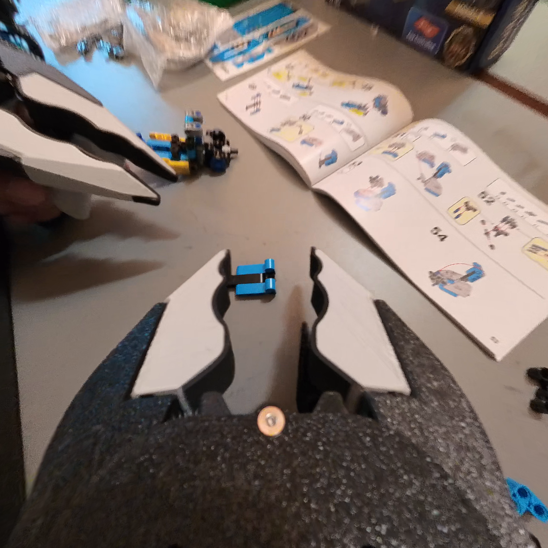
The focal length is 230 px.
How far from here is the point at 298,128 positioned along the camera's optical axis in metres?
0.220

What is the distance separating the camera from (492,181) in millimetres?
189

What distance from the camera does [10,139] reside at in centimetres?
12.1

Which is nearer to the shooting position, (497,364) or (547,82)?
(497,364)

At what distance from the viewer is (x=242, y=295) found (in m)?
0.180

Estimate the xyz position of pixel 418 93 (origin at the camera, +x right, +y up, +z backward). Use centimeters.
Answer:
(15.6, 19.5, -24.8)

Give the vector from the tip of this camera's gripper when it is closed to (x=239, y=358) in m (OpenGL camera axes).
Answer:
(-0.024, -0.075, -0.009)

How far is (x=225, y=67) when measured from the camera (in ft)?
0.998

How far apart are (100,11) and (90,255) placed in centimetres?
43.5

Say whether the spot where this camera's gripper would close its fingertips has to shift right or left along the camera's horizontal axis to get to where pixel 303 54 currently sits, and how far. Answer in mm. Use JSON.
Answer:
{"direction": "right", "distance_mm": 39}

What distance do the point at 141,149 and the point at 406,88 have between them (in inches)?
11.12

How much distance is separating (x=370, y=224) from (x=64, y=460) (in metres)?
0.195

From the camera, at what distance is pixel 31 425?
156mm

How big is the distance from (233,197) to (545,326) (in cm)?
25.1

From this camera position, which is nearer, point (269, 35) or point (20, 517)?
point (20, 517)

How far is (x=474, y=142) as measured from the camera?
0.215 meters

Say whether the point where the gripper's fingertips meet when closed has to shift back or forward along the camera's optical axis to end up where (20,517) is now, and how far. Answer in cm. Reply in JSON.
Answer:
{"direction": "back", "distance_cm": 2.0}

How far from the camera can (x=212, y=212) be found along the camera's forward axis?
214mm

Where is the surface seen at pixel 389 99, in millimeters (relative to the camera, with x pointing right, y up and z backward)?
(111, 167, -220)

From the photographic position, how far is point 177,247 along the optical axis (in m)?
0.203

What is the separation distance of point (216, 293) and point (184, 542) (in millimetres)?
70

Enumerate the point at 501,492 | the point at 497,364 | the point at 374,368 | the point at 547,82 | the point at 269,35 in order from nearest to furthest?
the point at 501,492, the point at 374,368, the point at 497,364, the point at 547,82, the point at 269,35

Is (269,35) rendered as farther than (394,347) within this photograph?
Yes

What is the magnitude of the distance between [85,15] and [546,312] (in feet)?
2.226

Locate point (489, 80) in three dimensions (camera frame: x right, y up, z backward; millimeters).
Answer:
(229, 206, -245)

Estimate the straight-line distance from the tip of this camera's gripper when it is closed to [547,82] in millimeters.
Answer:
343

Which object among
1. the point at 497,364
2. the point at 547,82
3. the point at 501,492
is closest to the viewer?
the point at 501,492
